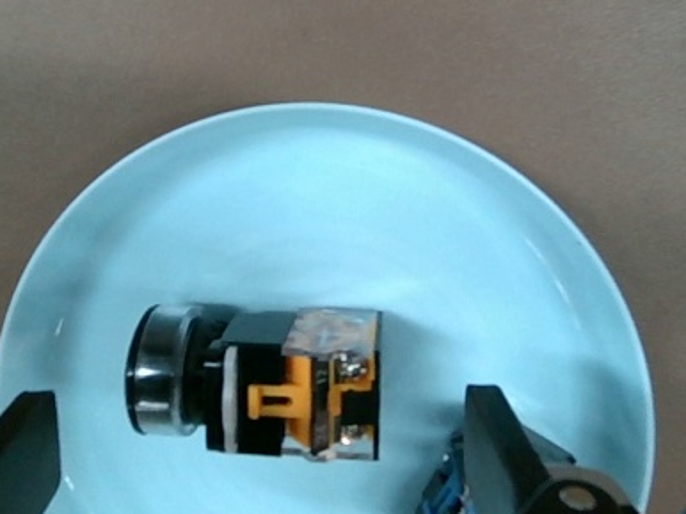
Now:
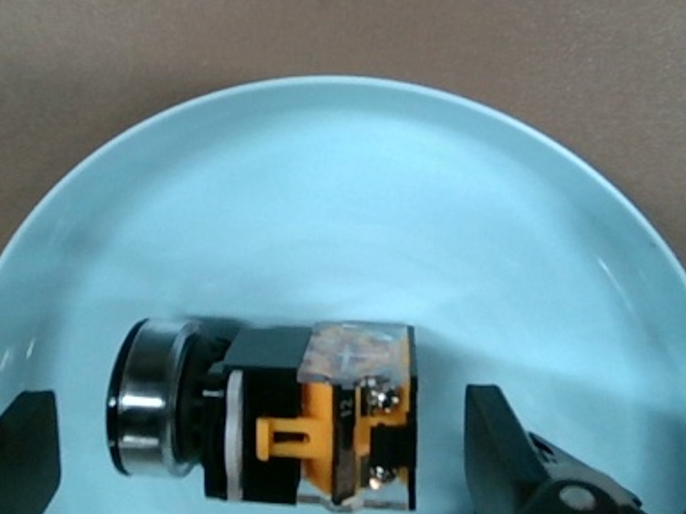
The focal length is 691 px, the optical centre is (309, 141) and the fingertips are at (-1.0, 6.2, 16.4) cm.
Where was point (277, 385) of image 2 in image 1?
[265, 358]
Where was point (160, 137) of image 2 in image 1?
[168, 153]
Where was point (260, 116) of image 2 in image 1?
[254, 134]
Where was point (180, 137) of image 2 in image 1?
[185, 153]
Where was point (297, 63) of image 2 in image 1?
[284, 87]
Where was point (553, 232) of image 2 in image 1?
[502, 234]
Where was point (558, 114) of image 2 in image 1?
[506, 132]
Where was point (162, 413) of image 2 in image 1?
[171, 381]
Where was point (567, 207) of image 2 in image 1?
[514, 214]
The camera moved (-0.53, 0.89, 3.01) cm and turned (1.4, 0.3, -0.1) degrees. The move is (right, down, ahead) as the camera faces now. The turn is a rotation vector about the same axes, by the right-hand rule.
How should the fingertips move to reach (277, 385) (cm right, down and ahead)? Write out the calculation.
Match in image 1: (265, 358)
Lens distortion: small
Corrected for the turn = (265, 358) rotated by (-1.4, -0.3, 0.1) degrees = (261, 377)
Shift in x = 261 - 277 = -16 px
Pixels from centre = 261 - 309 = -48 px
Depth = (focal length * move right - pixels from centre * move ahead) / shift = (691 * (-0.53) - (-48) * 3.01) / (-16) = (-366.23 - (-144.48)) / (-16) = -221.75 / (-16) = 13.9 cm
Right of the camera = (x - centre x) * depth / focal length = (277 - 309) * 13.9 / 691 = -0.6 cm
Down from the camera = (y - centre y) * depth / focal length = (385 - 141) * 13.9 / 691 = 4.9 cm
From the fingertips = (right, down, depth) - fingertips = (-0.6, 4.9, 13.9) - (-1.0, 6.2, 16.4) = (0.4, -1.3, -2.5) cm
Between the fingers? maybe
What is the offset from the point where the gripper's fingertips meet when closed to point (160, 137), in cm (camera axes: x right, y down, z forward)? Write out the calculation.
Match in image 1: (168, 153)
Lens distortion: small
Corrected for the turn = (168, 153) rotated by (-1.4, -0.3, 0.1) degrees = (164, 170)
Shift in y = 170 - 137 = 33 px
Pixels from centre = 170 - 141 = 29 px
Depth = (focal length * move down - pixels from centre * move ahead) / shift = (691 * 0.89 - 29 * 3.01) / 33 = (614.99 - 87.29) / 33 = 527.7 / 33 = 16.0 cm
Right of the camera = (x - centre x) * depth / focal length = (160 - 309) * 16.0 / 691 = -3.5 cm
Down from the camera = (y - centre y) * depth / focal length = (137 - 141) * 16.0 / 691 = -0.1 cm
From the fingertips = (right, down, depth) - fingertips = (-3.5, -0.1, 16.0) - (-1.0, 6.2, 16.4) = (-2.5, -6.3, -0.4) cm
Between the fingers? no
